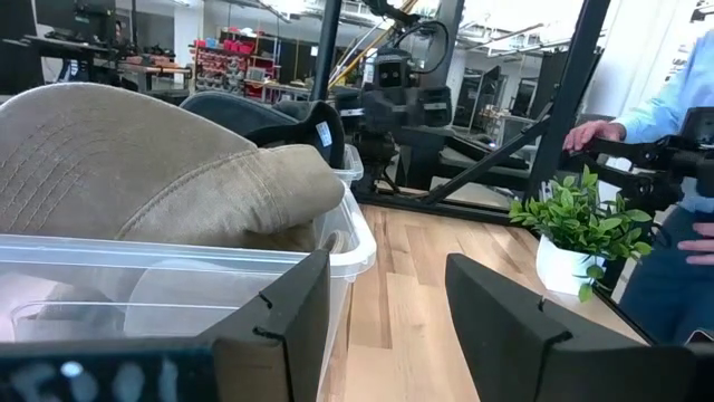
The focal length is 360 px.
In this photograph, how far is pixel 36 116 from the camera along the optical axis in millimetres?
193

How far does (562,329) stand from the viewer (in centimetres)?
6.3

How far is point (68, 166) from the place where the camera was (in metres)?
0.20

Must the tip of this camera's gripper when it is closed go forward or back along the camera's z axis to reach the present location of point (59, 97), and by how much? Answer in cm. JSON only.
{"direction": "forward", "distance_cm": 8.9}

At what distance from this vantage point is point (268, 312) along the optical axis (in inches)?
2.65

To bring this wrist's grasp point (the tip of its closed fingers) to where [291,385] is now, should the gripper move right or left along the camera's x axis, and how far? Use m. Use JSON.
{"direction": "left", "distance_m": 0.022}

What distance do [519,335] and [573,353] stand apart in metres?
0.01

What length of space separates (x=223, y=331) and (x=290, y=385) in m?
0.02

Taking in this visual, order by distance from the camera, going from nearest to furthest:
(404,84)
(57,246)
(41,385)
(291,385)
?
(41,385), (291,385), (57,246), (404,84)

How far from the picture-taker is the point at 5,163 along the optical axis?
0.19 m

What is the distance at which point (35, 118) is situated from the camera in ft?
0.63

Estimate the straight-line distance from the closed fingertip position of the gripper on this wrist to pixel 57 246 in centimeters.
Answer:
16.7

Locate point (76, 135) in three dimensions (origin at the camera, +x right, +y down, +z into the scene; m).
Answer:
(-0.159, -0.039, 0.201)

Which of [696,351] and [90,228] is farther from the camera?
[90,228]

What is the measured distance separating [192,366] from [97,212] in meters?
0.22

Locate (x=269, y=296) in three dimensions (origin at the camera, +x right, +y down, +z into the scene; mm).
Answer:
(-19, 19, 74)

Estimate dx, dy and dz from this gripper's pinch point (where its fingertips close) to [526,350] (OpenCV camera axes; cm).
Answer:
(2.1, 0.8, -4.2)

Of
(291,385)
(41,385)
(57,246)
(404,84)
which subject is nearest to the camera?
(41,385)

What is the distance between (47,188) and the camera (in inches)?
7.72

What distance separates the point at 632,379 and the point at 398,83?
1.772 ft

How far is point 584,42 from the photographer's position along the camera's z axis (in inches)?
26.35

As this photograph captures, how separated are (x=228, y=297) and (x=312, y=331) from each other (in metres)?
0.13

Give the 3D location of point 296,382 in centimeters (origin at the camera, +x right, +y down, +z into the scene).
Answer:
(-1.2, 3.3, 6.8)

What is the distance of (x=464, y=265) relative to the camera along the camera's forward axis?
3.75 inches

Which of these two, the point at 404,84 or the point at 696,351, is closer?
the point at 696,351

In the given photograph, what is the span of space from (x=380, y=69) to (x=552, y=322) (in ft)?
1.72

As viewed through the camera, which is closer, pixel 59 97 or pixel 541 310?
pixel 541 310
